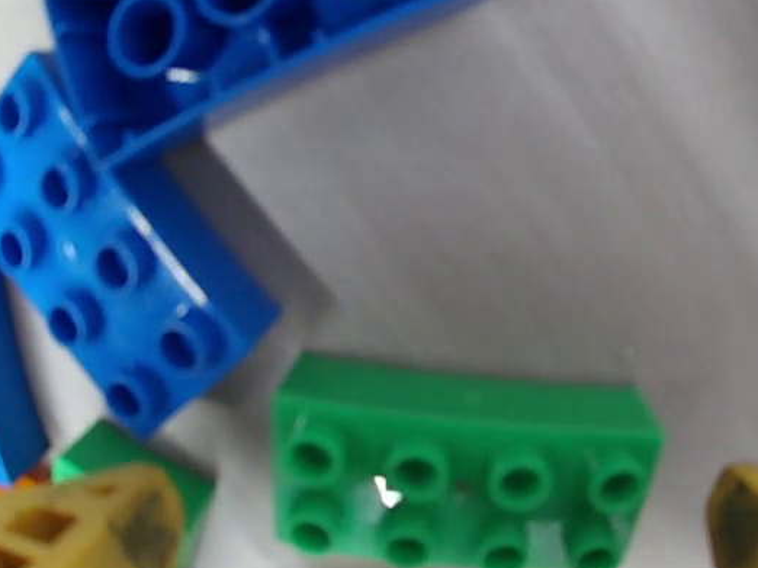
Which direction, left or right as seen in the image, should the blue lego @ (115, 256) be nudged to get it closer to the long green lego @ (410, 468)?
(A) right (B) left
(A)
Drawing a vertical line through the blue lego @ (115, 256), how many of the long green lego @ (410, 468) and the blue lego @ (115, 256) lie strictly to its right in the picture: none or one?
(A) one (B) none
(A)
